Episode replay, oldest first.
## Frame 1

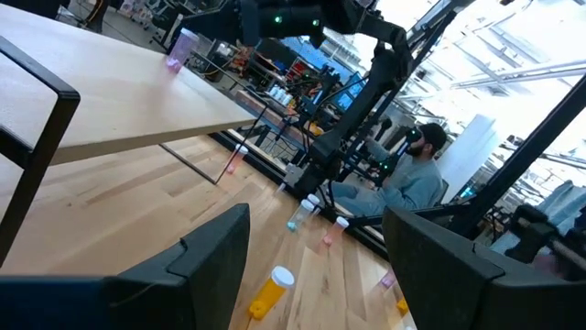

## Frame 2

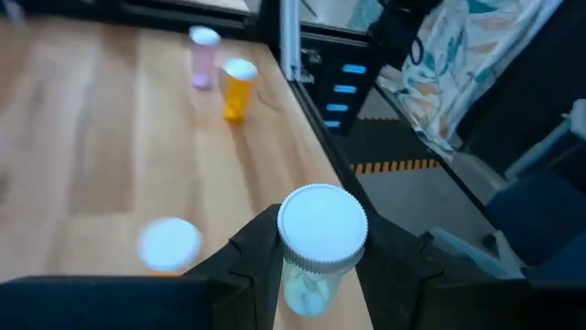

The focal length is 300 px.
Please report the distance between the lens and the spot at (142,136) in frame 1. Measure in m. 0.214
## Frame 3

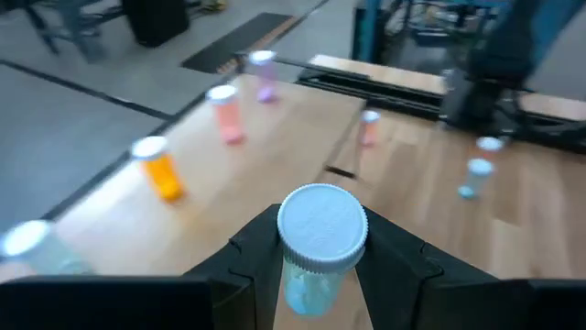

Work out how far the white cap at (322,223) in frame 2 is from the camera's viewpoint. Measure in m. 0.087
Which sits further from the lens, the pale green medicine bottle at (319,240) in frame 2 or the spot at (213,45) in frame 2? spot at (213,45) in frame 2
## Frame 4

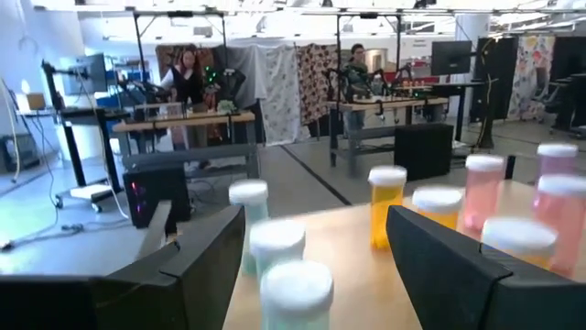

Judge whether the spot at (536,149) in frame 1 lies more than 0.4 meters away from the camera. Yes.
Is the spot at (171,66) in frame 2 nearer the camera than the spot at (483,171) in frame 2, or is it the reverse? spot at (171,66) in frame 2
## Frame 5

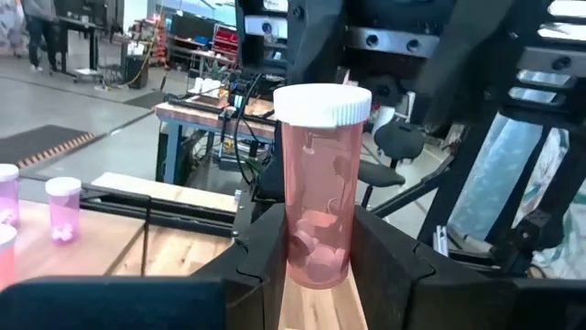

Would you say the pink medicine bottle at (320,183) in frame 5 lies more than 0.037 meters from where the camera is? Yes.
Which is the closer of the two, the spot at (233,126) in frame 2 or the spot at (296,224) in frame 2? spot at (296,224) in frame 2
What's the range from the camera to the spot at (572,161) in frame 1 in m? 3.553
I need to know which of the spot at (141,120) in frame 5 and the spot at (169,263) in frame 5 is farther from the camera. spot at (141,120) in frame 5
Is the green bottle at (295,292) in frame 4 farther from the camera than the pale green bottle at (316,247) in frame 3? Yes.
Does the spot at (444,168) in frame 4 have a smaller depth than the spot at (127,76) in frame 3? No.
